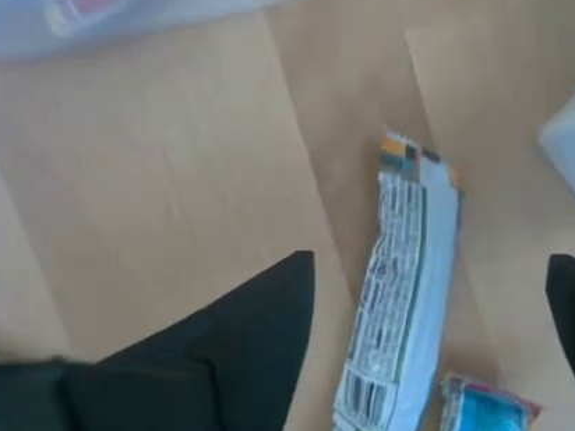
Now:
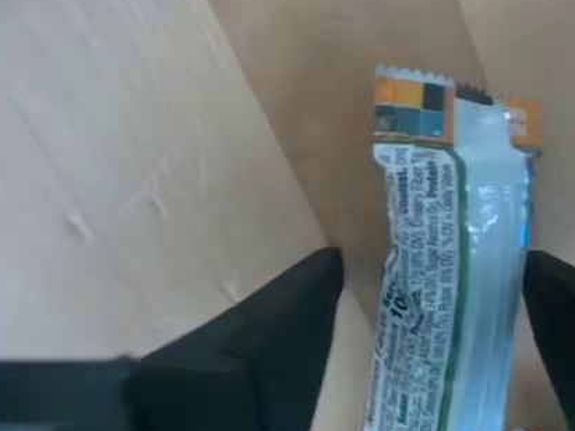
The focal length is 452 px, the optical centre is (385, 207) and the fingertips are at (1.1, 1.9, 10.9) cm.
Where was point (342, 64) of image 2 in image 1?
[358, 130]
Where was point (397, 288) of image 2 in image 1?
[381, 261]
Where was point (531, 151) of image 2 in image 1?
[459, 190]
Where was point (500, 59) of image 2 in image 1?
[444, 140]
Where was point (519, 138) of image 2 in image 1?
[453, 182]
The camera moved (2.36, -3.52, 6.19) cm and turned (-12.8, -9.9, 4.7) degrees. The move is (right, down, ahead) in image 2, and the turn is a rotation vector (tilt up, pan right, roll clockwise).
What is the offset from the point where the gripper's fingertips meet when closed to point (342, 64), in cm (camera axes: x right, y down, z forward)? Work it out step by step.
Same point in image 1: (358, 130)
Lens distortion: small
Corrected for the turn = (358, 130) rotated by (12.8, 9.9, -4.7) degrees = (426, 19)
Disparity in x = 426 - 342 = 84 px
Pixels from centre = 426 - 385 = 41 px
Depth = (focal length * move right - pixels from centre * move ahead) / disparity = (452 * 2.36 - 41 * 6.19) / 84 = (1066.72 - 253.79) / 84 = 812.93 / 84 = 9.7 cm
Right of the camera = (x - centre x) * depth / focal length = (342 - 385) * 9.7 / 452 = -0.9 cm
Down from the camera = (y - centre y) * depth / focal length = (64 - 207) * 9.7 / 452 = -3.1 cm
Offset = (right, down, depth) - fingertips = (-0.9, -3.1, 9.7) - (1.1, 1.9, 10.9) = (-2.0, -5.0, -1.2) cm
Between the fingers? no
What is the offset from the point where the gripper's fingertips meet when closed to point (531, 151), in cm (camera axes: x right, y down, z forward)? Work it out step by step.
Same point in image 1: (459, 190)
Lens distortion: small
Corrected for the turn = (459, 190) rotated by (12.8, 9.9, -4.7) degrees = (541, 73)
Disparity in y = 73 - 151 = -78 px
Pixels from centre = 73 - 207 = -134 px
Depth = (focal length * move down - pixels from centre * move ahead) / disparity = (452 * (-3.52) - (-134) * 6.19) / (-78) = (-1591.04 - (-829.46)) / (-78) = -761.58 / (-78) = 9.8 cm
Right of the camera = (x - centre x) * depth / focal length = (531 - 385) * 9.8 / 452 = 3.2 cm
Down from the camera = (y - centre y) * depth / focal length = (151 - 207) * 9.8 / 452 = -1.2 cm
Offset = (right, down, depth) - fingertips = (3.2, -1.2, 9.8) - (1.1, 1.9, 10.9) = (2.1, -3.1, -1.1) cm
Between the fingers? no
